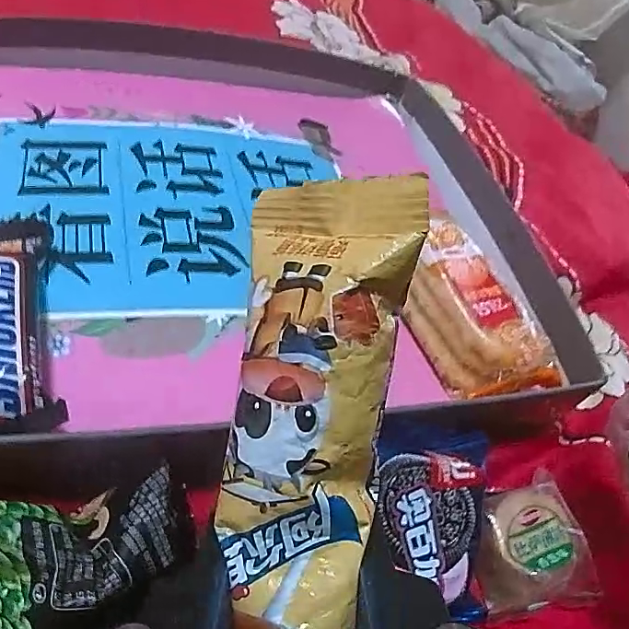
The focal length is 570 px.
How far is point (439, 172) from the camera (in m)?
0.30
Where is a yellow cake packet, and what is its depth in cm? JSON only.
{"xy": [334, 252], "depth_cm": 9.6}
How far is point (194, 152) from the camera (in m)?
0.24
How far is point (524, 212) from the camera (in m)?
0.32
